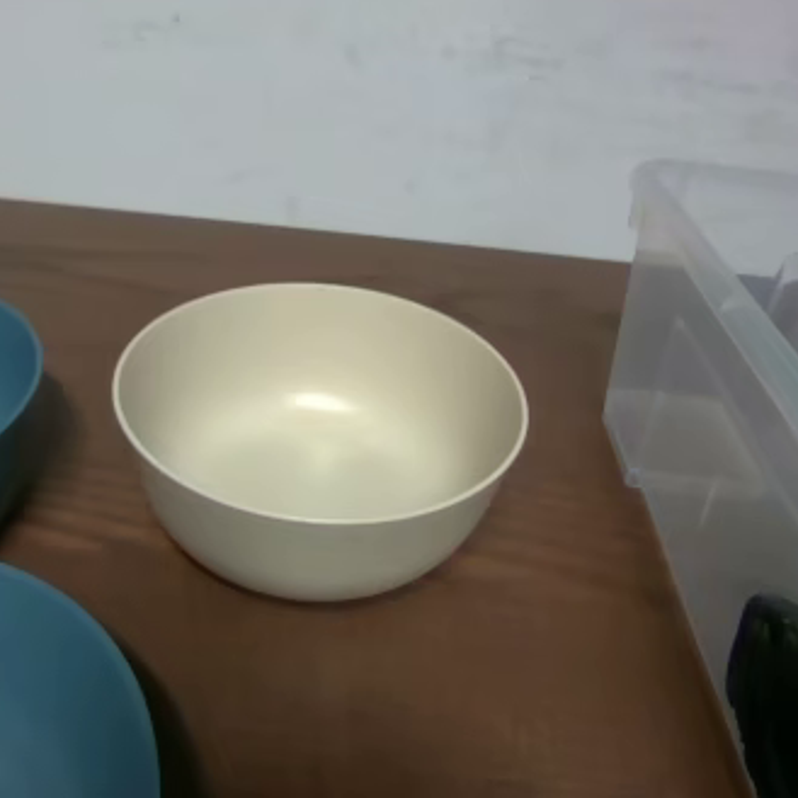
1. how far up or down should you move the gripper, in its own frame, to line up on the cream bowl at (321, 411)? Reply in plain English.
The up/down move of the end effector in its own frame that lines it up with the cream bowl at (321, 411) is 120 mm down.
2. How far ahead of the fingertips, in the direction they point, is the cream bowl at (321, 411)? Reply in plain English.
The fingertips would draw even with the cream bowl at (321, 411) after a forward move of 268 mm.
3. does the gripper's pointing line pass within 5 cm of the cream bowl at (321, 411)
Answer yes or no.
No.
